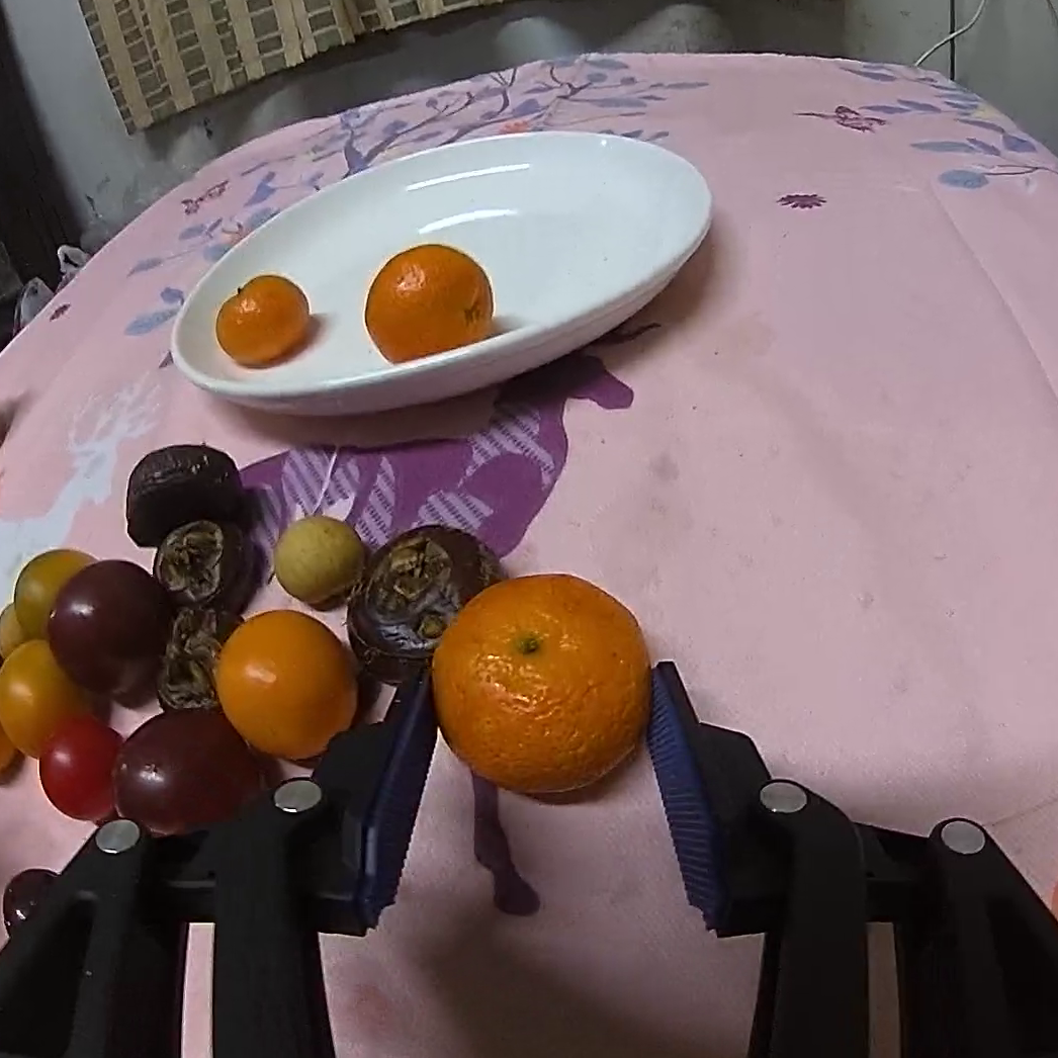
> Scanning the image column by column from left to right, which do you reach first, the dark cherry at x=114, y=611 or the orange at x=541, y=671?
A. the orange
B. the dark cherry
B
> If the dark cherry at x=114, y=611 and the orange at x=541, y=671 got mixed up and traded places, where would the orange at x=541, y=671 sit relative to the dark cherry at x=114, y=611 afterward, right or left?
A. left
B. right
A
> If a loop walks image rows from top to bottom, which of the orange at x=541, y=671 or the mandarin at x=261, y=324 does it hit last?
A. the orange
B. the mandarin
A
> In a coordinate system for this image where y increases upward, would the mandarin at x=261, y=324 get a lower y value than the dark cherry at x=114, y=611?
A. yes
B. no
B
